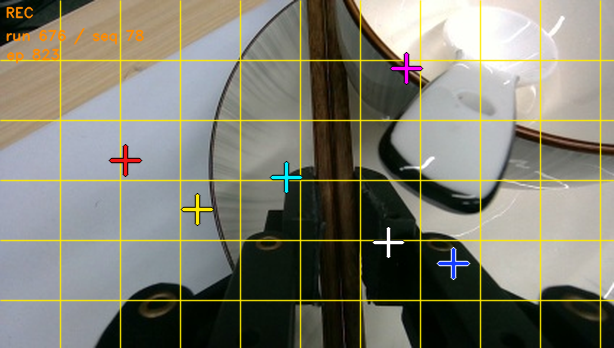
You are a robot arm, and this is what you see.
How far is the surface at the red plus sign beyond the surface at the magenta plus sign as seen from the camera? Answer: 3.0 in.
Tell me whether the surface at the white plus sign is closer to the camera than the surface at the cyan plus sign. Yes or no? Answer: Yes.
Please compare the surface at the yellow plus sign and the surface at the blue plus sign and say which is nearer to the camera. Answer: The surface at the blue plus sign.
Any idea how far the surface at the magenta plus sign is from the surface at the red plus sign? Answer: 5.2 in.
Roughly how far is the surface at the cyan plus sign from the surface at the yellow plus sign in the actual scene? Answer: 1.6 in.
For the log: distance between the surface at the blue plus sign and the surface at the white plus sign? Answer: 0.6 in.
